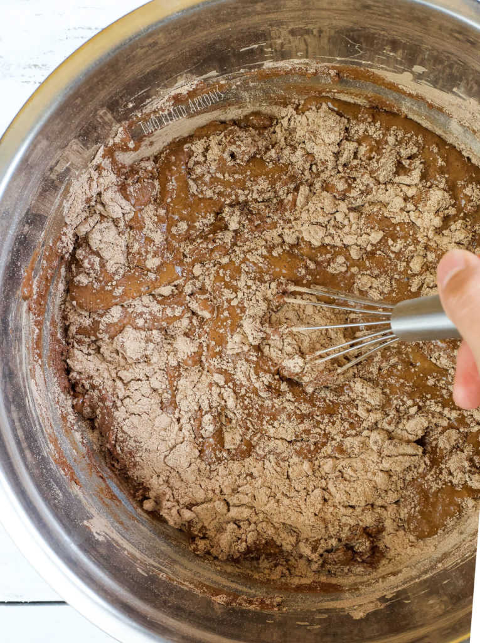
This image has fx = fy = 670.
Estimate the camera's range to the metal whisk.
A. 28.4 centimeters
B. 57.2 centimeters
A
